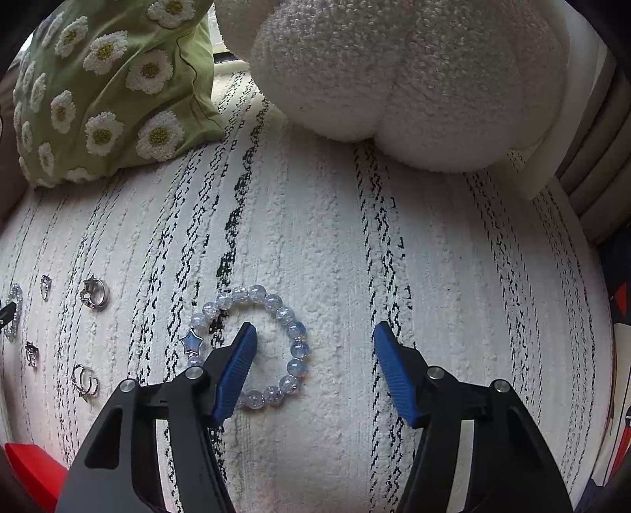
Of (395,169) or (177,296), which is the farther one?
(395,169)

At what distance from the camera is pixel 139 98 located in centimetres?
13.0

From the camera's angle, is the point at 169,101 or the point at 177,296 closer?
the point at 177,296

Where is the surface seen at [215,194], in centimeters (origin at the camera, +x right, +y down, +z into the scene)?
(-7.2, -5.0, 16.3)

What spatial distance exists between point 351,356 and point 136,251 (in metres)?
0.16

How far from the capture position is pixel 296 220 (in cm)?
15.5

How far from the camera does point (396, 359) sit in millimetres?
86

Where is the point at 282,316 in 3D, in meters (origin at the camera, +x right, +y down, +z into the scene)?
(-0.016, 0.029, 0.125)

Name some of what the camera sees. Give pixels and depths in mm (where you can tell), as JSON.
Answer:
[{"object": "star charm", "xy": [192, 342], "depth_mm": 117}, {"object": "white fluffy cushion", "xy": [414, 79], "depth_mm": 95}, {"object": "pale blue bead bracelet", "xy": [299, 348]}]

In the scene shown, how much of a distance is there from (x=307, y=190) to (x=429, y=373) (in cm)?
13.8

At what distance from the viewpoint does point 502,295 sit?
0.448ft

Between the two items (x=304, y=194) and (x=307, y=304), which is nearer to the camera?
(x=307, y=304)

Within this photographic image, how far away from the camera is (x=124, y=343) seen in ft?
0.38

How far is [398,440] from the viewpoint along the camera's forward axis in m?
0.10

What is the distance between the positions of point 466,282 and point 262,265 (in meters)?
0.13

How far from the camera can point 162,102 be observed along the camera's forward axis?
0.15 metres

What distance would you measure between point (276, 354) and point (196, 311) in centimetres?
5.3

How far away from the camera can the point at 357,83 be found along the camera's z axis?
109mm
